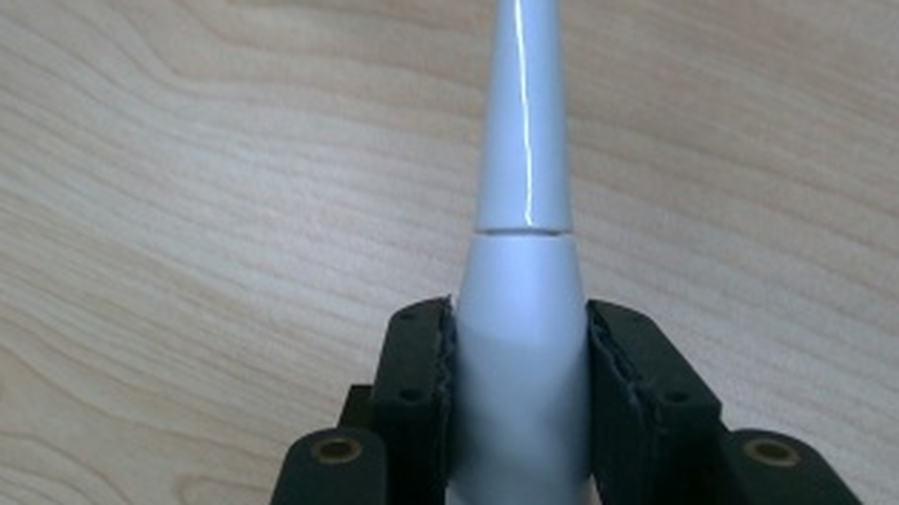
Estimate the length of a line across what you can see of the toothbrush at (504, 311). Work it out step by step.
Real size ≈ 1.9 cm
Opposite edges: (458, 309), (584, 315)
Size in pixels = sqrt((584 - 458)^2 + (315 - 309)^2) = 126 px
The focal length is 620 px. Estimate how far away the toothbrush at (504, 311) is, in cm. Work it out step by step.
Depth = focal length * real size / size in pixels = 620 * 1.9 / 126 = 9.3 cm
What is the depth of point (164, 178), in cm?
16.0
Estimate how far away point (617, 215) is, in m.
0.147
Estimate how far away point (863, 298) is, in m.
0.138
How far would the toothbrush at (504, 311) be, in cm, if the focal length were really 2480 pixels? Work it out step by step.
Depth = focal length * real size / size in pixels = 2480 * 1.9 / 126 = 37.4 cm
